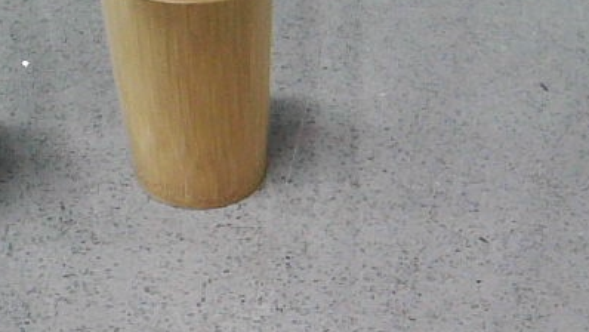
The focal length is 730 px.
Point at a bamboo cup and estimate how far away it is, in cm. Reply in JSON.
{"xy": [191, 91], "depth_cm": 36.0}
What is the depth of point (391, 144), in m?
0.478
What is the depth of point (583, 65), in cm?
56.2
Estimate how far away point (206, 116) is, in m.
0.374
